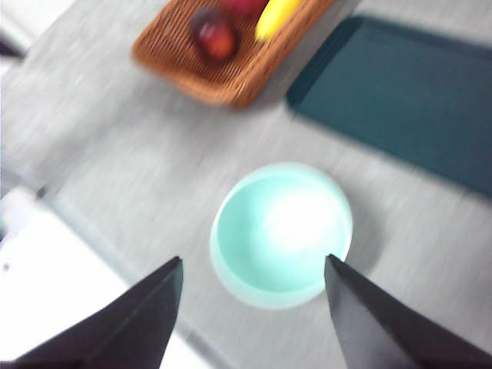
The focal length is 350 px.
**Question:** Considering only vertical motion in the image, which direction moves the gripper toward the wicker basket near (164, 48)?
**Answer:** up

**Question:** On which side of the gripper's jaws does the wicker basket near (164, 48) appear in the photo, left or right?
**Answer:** left

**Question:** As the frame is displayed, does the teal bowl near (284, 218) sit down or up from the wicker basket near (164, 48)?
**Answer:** down

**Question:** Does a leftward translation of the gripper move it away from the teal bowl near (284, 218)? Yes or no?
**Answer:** yes

